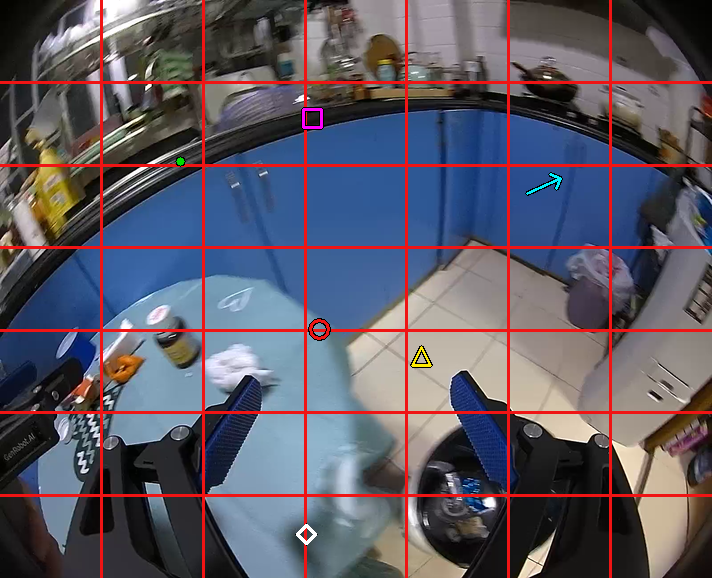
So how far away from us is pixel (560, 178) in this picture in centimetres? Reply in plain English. The depth of pixel (560, 178) is 82.5cm.
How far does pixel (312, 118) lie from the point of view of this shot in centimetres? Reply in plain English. From the lens, pixel (312, 118) is about 49.9cm away.
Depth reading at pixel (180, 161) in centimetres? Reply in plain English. Pixel (180, 161) is at a depth of 37.0cm.
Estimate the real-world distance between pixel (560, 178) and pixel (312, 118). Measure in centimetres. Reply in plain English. From pixel (560, 178) to pixel (312, 118) it is 102.0cm.
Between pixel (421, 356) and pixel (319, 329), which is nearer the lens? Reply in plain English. When pixel (319, 329) and pixel (421, 356) are compared by distance to the camera, the closer is pixel (319, 329).
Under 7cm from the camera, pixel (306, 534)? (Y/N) N
